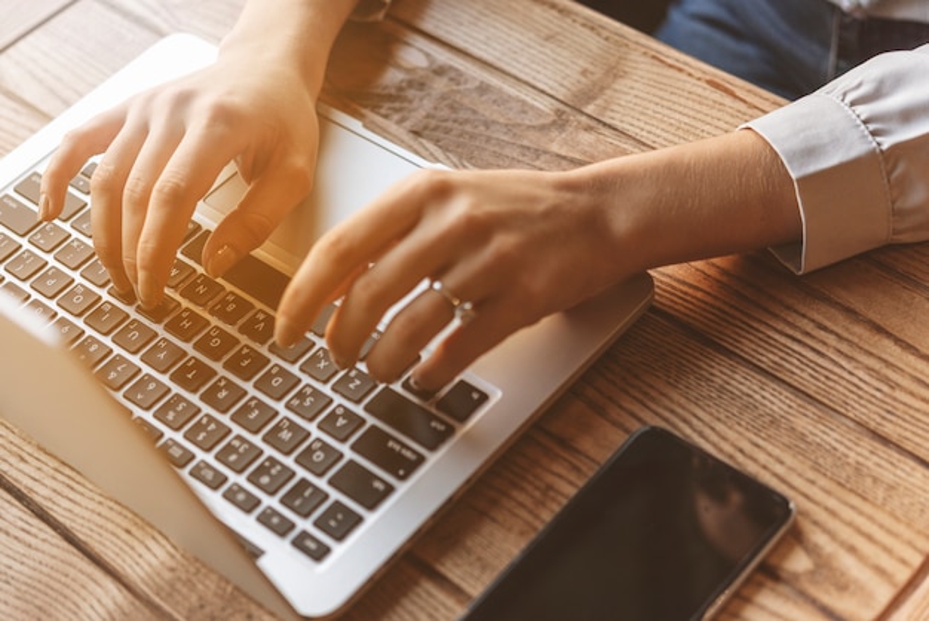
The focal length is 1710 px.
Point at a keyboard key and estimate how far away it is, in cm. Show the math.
Location: (245, 274)
Opposite edges: (187, 244), (282, 293)
Apparent span = √((282 − 187)² + (293 − 244)²) = 107 px
True span ≈ 5.2 cm
Depth = focal length × true span / apparent span = 1710 × 5.2 / 107 = 83.1 cm
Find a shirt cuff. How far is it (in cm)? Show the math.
Location: (830, 180)
Opposite edges: (808, 95), (849, 256)
Apparent span = √((849 − 808)² + (256 − 95)²) = 166 px
True span ≈ 8.0 cm
Depth = focal length × true span / apparent span = 1710 × 8.0 / 166 = 82.4 cm
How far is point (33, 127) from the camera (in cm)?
93.9
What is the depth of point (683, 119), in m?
0.903
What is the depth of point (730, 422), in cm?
78.3
